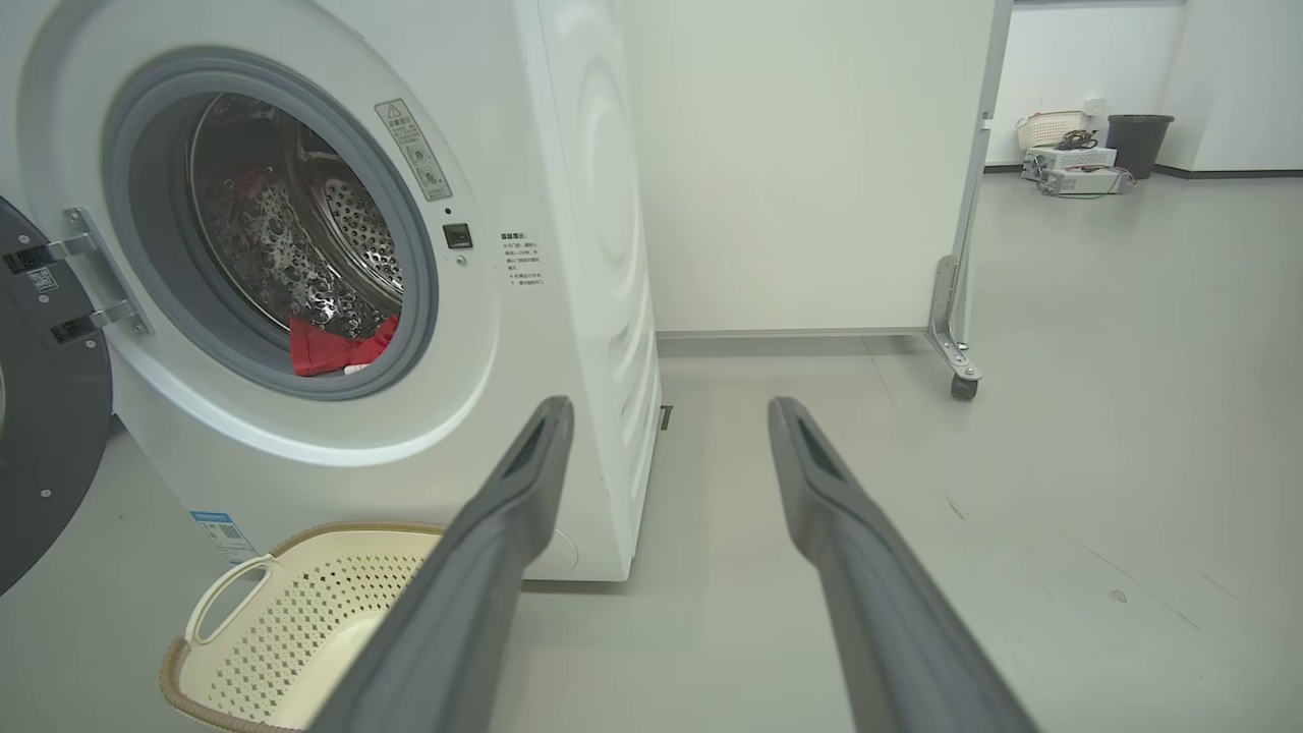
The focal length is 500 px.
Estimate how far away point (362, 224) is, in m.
0.755
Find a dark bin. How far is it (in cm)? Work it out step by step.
Pixel: (1139, 144)
Edges: (1108, 128), (1159, 150)
Size in pixels = √((1159 - 1108)² + (150 - 128)²) = 56 px
Physical size ≈ 22.8 cm
Distance = focal length · physical size / size in pixels = 500 · 22.8 / 56 = 203.6 cm
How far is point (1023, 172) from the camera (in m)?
2.415
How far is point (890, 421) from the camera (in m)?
0.885
